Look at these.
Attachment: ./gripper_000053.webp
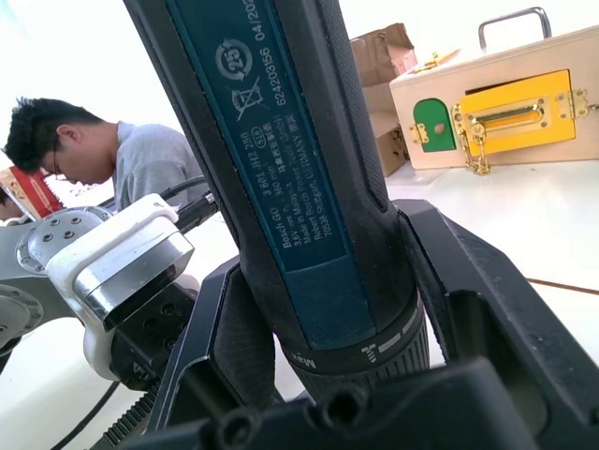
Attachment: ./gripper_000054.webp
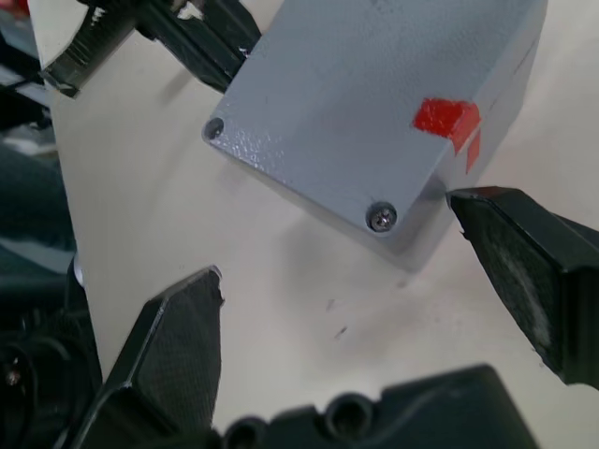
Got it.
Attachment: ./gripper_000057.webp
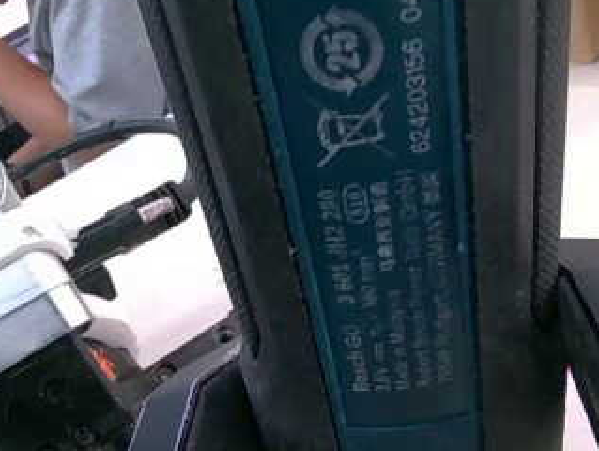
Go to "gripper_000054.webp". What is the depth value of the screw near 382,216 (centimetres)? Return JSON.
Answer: {"value_cm": 8.7}
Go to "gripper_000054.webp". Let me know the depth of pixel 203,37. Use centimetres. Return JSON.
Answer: {"value_cm": 13.1}
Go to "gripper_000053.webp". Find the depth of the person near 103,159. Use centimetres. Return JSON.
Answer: {"value_cm": 91.0}
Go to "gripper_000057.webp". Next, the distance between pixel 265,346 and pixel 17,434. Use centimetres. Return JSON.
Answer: {"value_cm": 11.9}
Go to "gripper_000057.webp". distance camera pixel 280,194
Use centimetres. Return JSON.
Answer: {"value_cm": 6.1}
